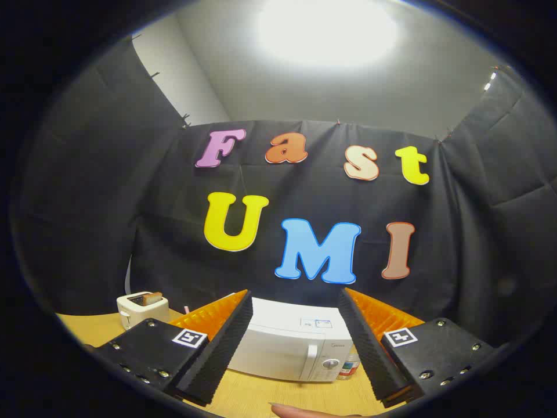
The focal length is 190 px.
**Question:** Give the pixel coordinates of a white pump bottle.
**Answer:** Not in the image.

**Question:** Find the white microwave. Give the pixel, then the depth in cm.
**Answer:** [294, 342], 32 centimetres

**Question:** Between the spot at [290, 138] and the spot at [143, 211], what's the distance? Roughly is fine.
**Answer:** 99 centimetres.

